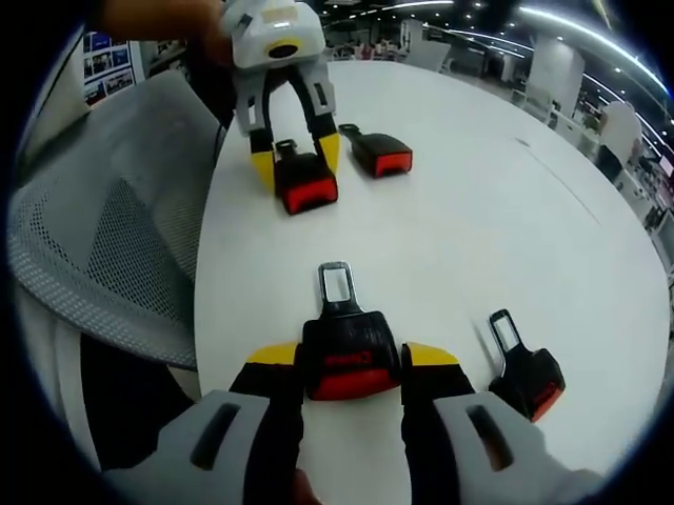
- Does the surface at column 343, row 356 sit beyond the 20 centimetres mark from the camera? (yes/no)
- No
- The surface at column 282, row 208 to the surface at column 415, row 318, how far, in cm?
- 15.6 centimetres
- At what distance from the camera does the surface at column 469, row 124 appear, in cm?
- 35.3 centimetres
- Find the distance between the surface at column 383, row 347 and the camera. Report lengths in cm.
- 11.0 centimetres
